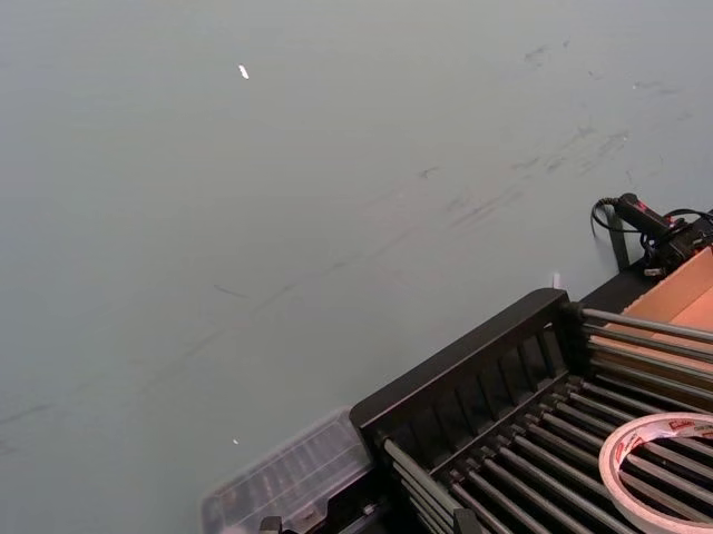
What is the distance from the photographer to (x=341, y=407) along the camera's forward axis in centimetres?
47.5

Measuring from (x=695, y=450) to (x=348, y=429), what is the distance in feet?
0.934

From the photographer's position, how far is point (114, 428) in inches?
16.13

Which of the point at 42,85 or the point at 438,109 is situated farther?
the point at 438,109

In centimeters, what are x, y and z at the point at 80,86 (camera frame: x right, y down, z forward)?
(-19.9, -12.9, 31.2)

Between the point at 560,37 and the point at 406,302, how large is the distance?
315 millimetres

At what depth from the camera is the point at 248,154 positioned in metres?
0.363

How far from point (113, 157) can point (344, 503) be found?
351 mm

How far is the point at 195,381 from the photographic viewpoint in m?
0.413

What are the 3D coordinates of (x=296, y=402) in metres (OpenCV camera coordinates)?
(-0.065, 0.140, 0.456)

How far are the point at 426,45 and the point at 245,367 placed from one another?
0.340 metres

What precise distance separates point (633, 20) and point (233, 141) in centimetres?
45.5

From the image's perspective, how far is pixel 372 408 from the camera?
41.5 centimetres

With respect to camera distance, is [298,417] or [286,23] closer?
[286,23]

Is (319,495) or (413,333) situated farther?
(413,333)

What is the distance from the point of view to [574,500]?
332mm

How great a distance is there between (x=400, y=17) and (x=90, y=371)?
1.330ft

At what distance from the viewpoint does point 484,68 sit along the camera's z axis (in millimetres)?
424

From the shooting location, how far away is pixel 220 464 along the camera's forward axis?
0.450 metres

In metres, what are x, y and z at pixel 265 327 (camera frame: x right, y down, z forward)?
(-0.089, 0.057, 0.418)

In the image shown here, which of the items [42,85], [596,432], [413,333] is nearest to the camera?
[42,85]

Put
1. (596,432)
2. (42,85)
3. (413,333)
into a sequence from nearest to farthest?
(42,85), (596,432), (413,333)

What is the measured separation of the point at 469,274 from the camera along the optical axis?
49.1cm
